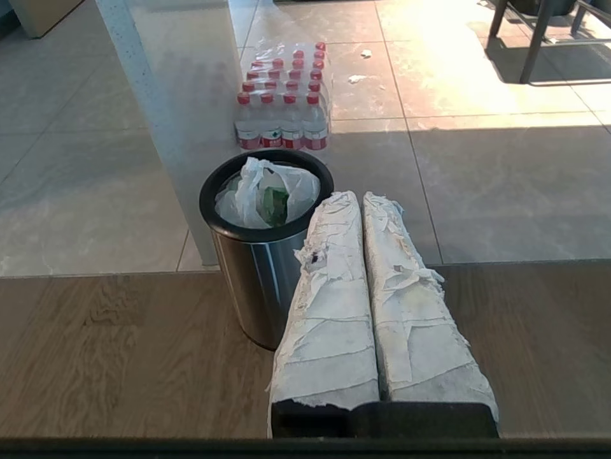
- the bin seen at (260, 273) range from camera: 62.9 centimeters
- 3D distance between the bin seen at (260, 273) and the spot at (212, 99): 49.9 centimeters
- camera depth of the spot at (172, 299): 92.3 centimeters
